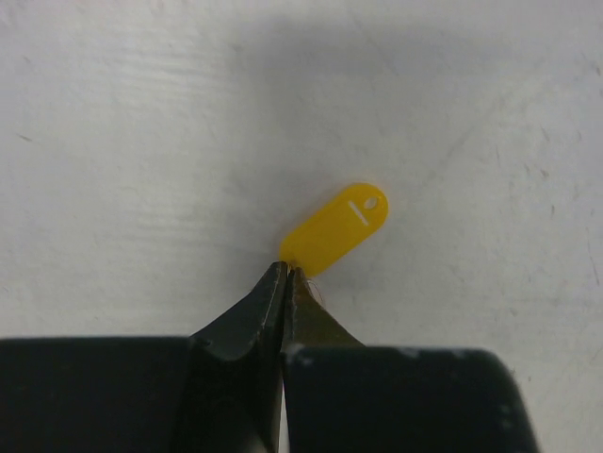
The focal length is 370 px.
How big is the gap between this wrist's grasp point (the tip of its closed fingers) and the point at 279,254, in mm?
8

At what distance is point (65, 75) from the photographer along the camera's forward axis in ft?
0.40

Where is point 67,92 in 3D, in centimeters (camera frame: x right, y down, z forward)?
(-7.9, -4.7, 12.4)

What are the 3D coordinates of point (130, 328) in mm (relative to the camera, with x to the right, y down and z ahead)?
(-73, 42, 159)

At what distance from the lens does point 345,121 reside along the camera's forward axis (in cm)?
13.5

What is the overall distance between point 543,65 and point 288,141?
96mm

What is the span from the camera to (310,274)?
15.0 cm

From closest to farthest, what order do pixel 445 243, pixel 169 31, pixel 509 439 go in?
1. pixel 509 439
2. pixel 169 31
3. pixel 445 243

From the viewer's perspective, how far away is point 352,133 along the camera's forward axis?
0.14 m

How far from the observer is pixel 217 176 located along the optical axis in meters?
0.14

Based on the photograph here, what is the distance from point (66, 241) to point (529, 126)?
18.4cm

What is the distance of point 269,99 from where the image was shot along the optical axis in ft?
0.43

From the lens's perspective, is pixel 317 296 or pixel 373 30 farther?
pixel 317 296

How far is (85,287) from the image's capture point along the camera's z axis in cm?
15.0

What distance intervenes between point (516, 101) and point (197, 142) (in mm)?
119

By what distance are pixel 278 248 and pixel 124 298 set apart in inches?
2.66

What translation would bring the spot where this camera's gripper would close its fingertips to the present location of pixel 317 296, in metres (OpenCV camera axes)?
(0.013, 0.011, 0.011)

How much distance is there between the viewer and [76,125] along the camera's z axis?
0.420 ft

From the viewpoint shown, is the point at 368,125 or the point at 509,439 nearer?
the point at 509,439

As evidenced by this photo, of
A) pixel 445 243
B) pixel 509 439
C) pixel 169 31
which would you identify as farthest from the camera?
pixel 445 243

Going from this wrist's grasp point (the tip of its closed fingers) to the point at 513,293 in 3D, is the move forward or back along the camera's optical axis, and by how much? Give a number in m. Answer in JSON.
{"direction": "forward", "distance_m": 0.019}

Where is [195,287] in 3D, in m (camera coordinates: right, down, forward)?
(-0.043, 0.023, 0.154)

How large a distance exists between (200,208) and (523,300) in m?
0.15

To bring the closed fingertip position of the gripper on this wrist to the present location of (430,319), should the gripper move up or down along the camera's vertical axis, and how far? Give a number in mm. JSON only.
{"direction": "down", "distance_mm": 24}

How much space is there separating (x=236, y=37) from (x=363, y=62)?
0.04 metres

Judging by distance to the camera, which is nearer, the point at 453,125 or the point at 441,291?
the point at 453,125

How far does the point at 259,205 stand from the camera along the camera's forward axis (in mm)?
143
